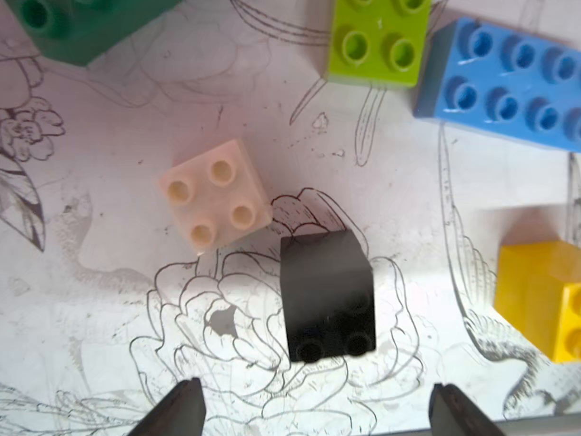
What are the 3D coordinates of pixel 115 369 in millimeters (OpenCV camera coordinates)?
(-81, 67, 160)

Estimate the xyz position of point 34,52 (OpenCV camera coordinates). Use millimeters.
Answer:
(-92, -56, 126)

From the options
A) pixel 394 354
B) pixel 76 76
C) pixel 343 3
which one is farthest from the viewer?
pixel 394 354

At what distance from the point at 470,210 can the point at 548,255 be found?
0.037 m

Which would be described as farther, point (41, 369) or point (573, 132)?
point (41, 369)

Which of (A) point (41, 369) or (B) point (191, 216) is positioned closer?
(B) point (191, 216)

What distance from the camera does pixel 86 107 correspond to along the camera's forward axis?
0.427 feet

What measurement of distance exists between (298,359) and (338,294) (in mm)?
26

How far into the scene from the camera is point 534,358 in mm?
159

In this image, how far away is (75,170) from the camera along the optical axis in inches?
5.37

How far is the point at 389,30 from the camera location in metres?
0.103

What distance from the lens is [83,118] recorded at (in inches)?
5.17

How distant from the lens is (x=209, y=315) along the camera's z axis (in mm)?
153

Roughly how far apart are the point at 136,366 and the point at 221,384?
0.040 metres

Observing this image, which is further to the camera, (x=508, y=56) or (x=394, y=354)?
(x=394, y=354)

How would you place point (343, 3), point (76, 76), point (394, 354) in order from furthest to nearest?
point (394, 354)
point (76, 76)
point (343, 3)

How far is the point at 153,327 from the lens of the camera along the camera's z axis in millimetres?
154

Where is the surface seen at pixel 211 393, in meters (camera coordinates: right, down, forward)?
(-0.038, 0.081, 0.163)

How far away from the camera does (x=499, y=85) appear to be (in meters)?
0.107

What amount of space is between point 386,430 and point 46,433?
0.172 m

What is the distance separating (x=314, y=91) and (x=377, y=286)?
0.086 metres

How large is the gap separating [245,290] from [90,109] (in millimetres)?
91

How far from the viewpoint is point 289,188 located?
137 millimetres
